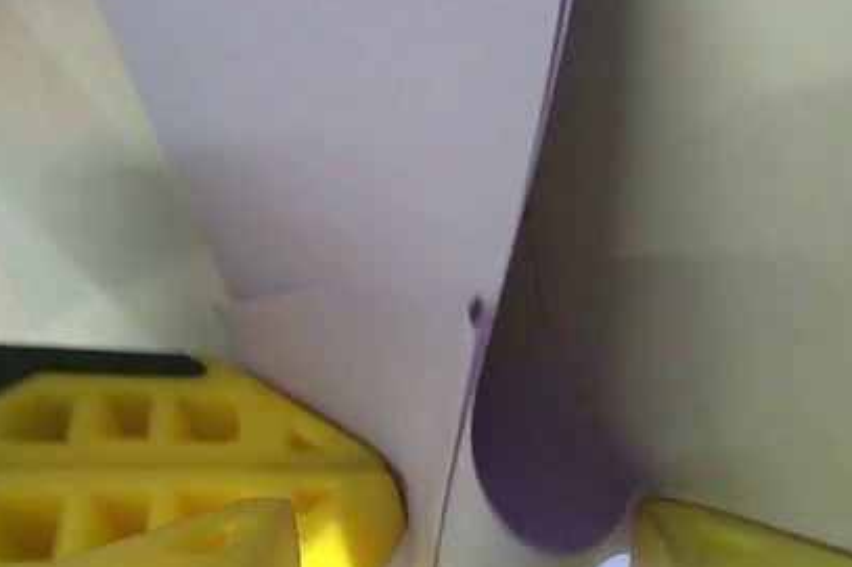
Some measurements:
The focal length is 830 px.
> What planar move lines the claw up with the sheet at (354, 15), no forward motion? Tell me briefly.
The offset is 0.013 m to the left and 0.053 m up.
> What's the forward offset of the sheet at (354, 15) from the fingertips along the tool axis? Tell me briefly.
0.028 m or so.
